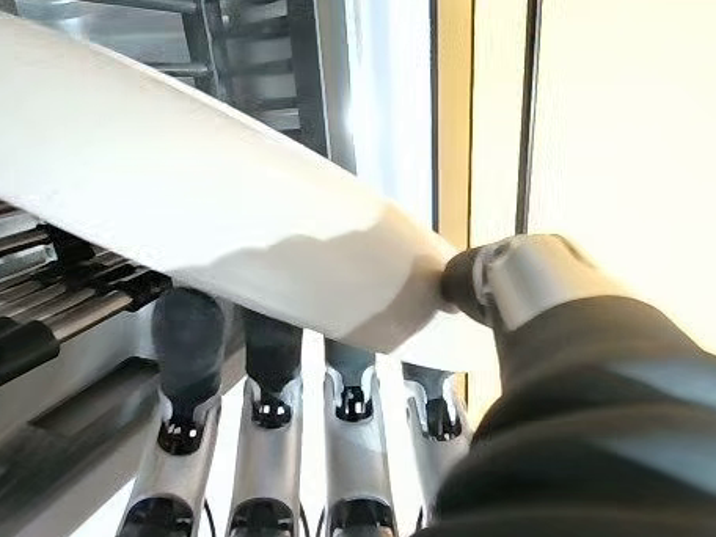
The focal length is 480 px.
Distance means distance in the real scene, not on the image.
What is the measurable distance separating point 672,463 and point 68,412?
0.175m

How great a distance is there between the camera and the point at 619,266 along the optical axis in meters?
0.398

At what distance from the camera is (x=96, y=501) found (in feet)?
0.406

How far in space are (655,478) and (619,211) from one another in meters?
0.378

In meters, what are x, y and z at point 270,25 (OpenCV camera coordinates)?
(-0.048, -0.131, 0.267)

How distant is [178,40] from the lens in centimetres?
26.5

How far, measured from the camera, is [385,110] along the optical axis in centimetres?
30.8

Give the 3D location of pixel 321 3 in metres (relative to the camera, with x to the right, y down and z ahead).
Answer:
(-0.019, -0.133, 0.253)

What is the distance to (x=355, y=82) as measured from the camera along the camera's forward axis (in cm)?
27.9

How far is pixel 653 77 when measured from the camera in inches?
13.61

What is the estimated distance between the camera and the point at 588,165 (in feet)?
1.247

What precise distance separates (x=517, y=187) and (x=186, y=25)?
10.59 inches

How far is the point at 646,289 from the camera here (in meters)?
0.398

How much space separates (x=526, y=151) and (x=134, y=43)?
285mm

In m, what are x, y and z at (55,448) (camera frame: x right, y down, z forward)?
(-0.095, 0.056, 0.139)

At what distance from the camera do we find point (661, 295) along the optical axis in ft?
1.298

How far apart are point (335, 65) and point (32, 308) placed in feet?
0.626
